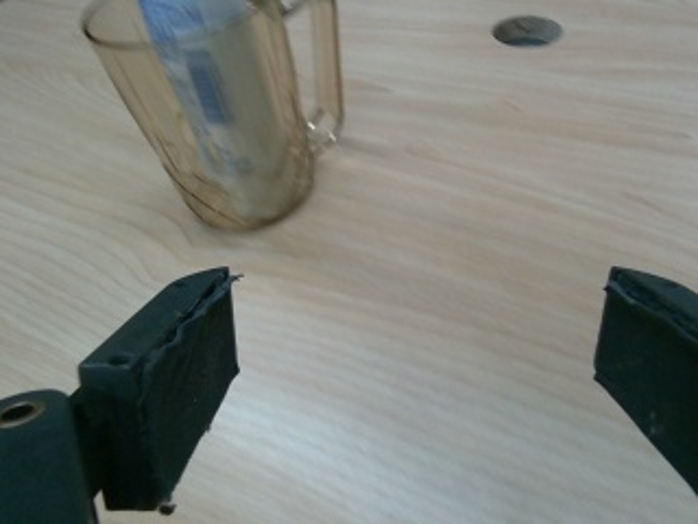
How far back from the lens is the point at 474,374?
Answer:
Approximately 177 mm
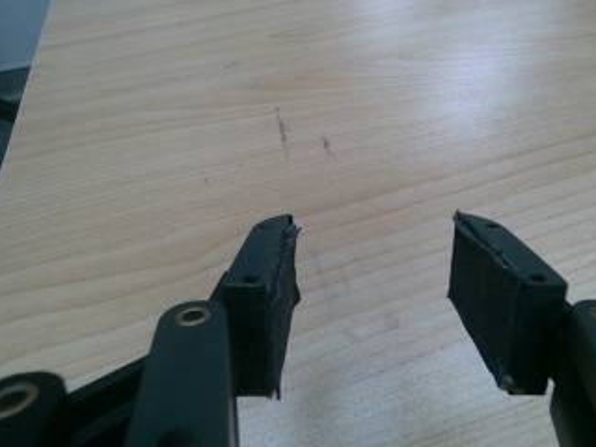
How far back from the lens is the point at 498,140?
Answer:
Approximately 199 mm
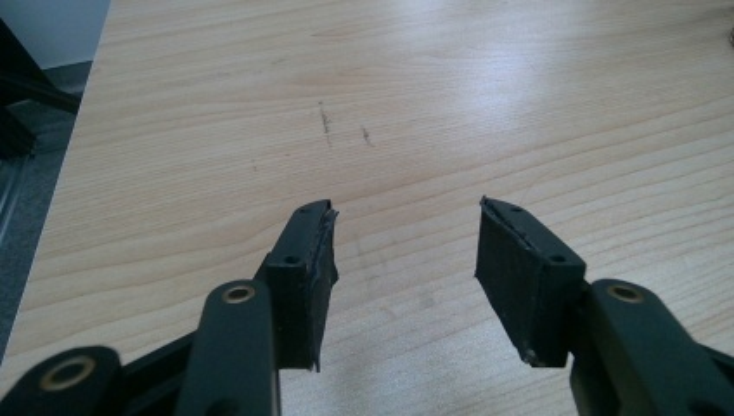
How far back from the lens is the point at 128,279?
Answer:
Approximately 165 mm
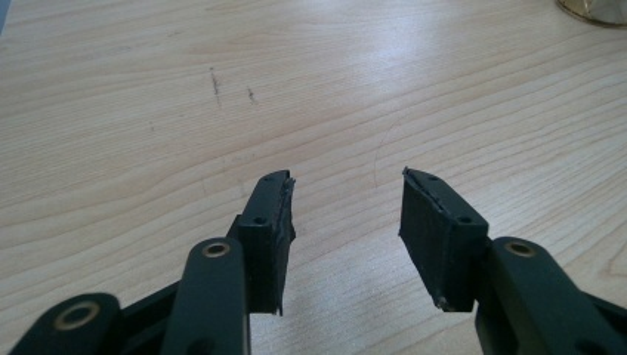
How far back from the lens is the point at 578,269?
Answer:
Approximately 138 mm
